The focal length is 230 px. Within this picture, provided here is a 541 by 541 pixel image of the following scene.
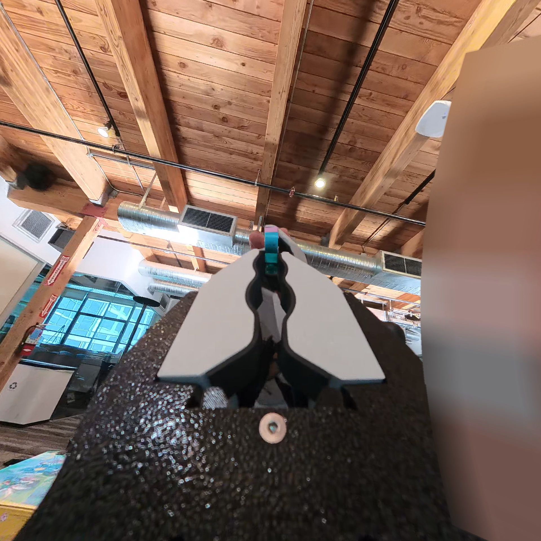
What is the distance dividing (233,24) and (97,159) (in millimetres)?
2596

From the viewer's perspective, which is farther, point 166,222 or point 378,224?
point 378,224

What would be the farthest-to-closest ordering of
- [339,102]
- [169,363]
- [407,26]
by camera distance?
[339,102]
[407,26]
[169,363]

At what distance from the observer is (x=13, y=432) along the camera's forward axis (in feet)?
9.308

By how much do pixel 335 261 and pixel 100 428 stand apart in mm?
3204

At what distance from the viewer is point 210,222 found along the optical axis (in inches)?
112.75

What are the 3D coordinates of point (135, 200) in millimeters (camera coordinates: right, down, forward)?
(-2197, -1139, 3706)

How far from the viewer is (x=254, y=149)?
2.685m

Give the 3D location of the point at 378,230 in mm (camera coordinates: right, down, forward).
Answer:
(1696, -628, 3552)

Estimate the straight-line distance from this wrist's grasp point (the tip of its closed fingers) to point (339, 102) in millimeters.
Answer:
2601

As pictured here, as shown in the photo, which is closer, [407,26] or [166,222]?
[407,26]

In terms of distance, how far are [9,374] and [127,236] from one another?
2.569 metres

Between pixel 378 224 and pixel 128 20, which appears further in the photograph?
pixel 378 224

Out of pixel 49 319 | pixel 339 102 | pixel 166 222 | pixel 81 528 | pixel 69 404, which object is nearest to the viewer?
pixel 81 528

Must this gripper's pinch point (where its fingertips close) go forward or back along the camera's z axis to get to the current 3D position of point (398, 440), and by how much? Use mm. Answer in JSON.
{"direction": "back", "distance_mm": 96}

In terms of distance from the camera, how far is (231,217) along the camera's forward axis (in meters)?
2.938

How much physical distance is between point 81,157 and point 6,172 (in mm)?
1314

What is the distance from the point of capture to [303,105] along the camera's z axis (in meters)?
2.189

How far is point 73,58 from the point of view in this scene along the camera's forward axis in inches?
84.43

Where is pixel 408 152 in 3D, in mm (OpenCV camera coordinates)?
(1268, -1085, 2078)

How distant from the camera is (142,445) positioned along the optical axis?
47 millimetres

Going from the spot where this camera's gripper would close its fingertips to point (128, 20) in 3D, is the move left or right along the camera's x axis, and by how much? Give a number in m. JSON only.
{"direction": "left", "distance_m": 1.038}

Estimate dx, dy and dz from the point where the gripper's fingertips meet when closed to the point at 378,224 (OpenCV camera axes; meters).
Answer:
(1.663, -0.695, 3.350)

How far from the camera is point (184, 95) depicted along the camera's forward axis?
227.0 centimetres

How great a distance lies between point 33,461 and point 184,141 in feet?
9.860

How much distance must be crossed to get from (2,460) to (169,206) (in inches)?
122.68

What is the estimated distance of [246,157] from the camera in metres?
2.793
